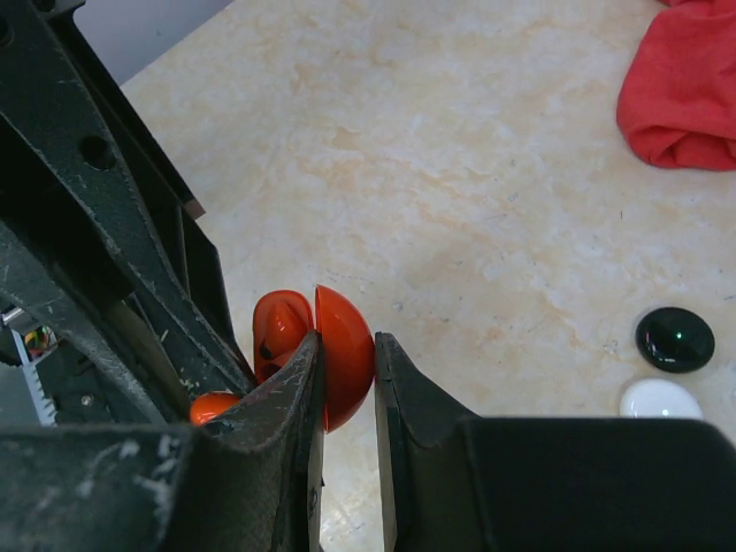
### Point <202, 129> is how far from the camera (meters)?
roughly 0.543 meters

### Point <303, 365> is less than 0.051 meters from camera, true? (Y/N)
N

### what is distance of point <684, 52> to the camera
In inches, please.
roughly 14.7 inches

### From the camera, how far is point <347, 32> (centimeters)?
roughly 55.1 centimeters

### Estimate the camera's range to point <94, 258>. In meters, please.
roughly 0.151 meters

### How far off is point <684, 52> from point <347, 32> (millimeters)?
roughly 359 millimeters

